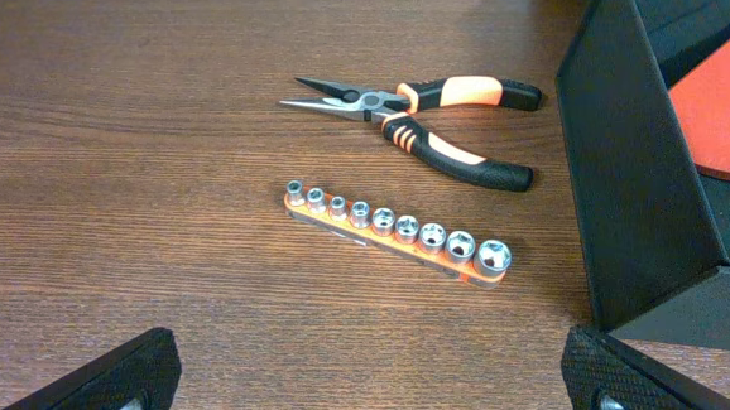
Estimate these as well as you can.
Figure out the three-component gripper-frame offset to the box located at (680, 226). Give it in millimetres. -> It needs 107 millimetres to the right, 3 millimetres up and 52 millimetres forward.
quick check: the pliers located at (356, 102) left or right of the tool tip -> I'm going with left.
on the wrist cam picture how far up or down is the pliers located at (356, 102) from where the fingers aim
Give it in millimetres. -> I'd say 15 millimetres up.
